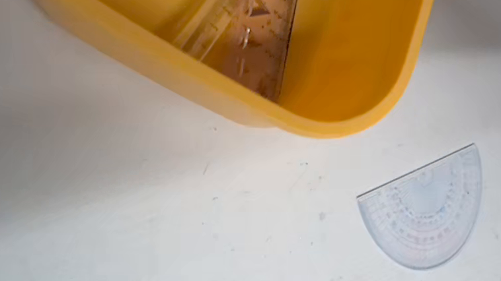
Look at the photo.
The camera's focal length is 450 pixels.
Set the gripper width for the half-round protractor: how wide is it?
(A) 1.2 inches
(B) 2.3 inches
B
